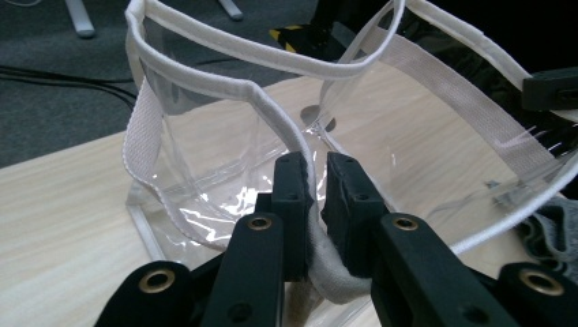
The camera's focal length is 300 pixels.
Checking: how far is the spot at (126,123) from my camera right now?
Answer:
approximately 1.096 metres
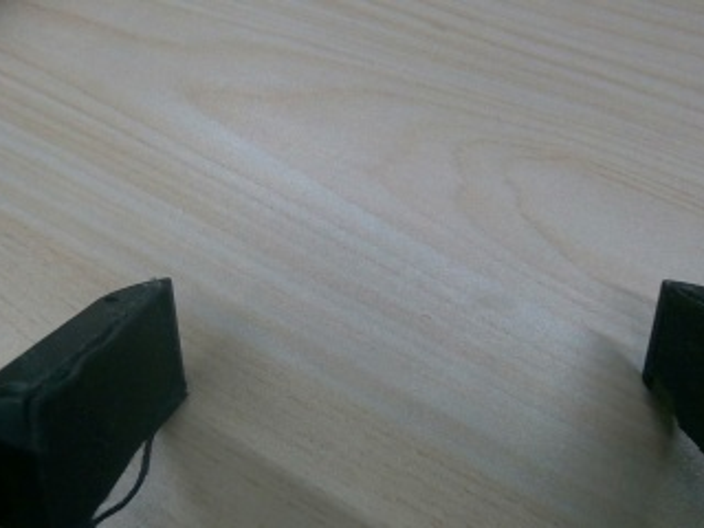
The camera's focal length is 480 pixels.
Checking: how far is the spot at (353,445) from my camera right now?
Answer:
approximately 0.092 metres
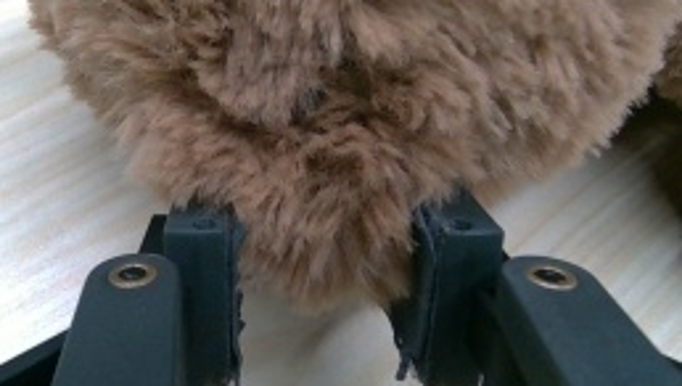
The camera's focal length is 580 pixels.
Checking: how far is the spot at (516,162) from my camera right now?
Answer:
approximately 0.086 metres
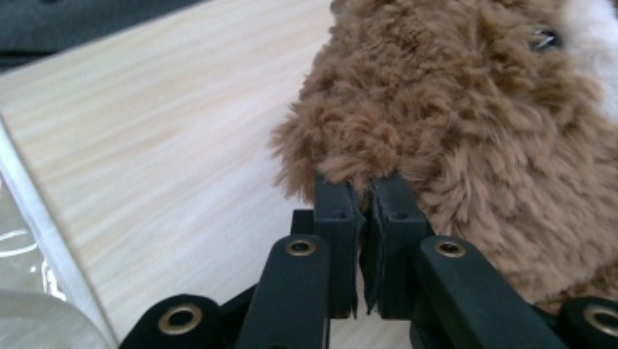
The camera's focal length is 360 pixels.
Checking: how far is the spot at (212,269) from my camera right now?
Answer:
approximately 0.201 metres
